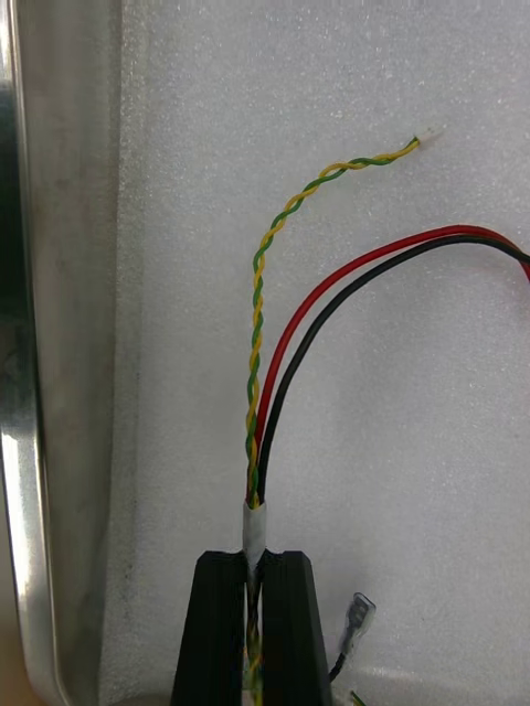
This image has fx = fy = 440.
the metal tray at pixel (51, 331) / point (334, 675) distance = 144mm
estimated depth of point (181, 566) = 141mm
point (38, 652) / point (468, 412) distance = 140mm
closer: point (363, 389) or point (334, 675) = point (363, 389)
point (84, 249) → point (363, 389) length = 80mm
